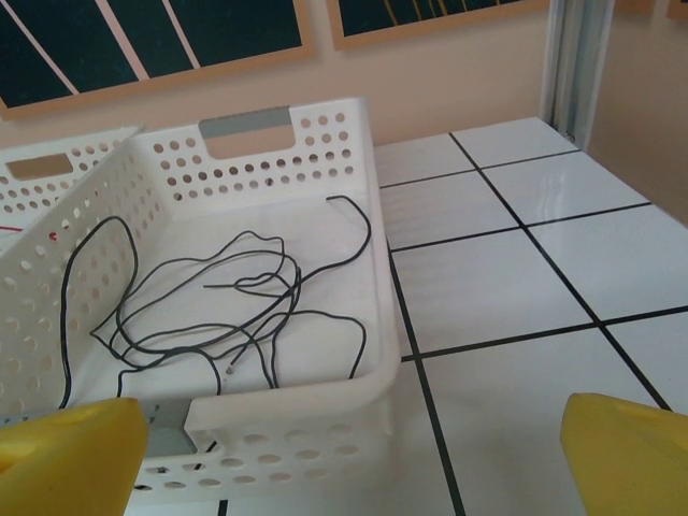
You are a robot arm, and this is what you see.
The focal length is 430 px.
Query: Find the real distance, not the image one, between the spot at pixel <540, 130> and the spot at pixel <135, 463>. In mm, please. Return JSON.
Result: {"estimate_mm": 455}
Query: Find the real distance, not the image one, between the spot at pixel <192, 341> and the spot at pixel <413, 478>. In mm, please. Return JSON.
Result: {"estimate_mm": 156}
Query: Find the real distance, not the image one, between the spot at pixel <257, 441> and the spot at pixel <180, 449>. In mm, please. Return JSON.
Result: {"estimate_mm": 24}
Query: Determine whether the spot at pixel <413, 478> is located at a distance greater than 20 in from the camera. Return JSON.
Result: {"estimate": false}
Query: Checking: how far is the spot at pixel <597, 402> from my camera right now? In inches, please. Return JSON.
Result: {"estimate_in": 3.2}
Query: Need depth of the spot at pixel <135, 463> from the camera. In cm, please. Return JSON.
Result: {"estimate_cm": 9.1}
